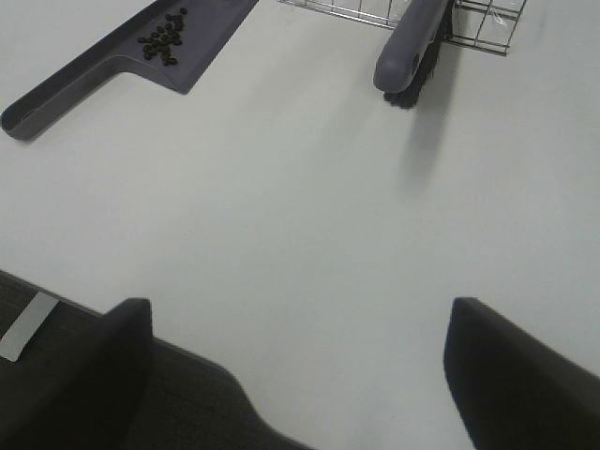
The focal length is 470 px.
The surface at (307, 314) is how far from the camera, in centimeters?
36.6 cm

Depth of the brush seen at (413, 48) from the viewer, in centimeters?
35.6 cm

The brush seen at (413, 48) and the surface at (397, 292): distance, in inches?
7.5 in

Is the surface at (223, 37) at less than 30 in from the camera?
yes

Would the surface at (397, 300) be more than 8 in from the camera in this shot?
yes

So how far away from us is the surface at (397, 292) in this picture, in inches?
14.9 in

